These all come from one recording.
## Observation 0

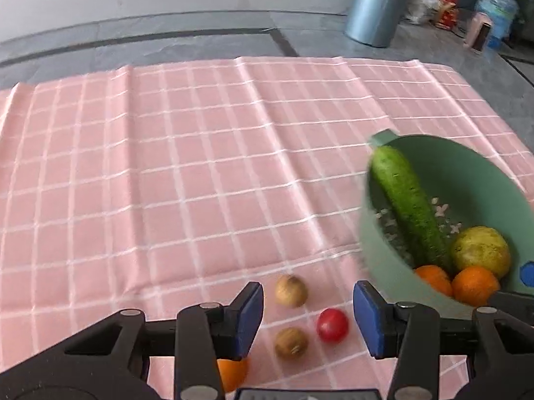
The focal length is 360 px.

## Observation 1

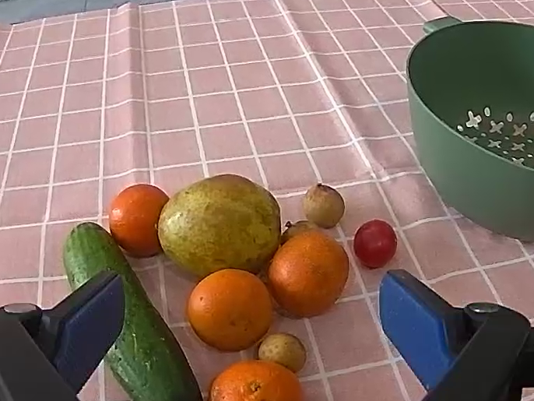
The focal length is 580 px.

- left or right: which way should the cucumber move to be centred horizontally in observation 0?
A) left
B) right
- A) left
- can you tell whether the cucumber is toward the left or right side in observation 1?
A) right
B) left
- B) left
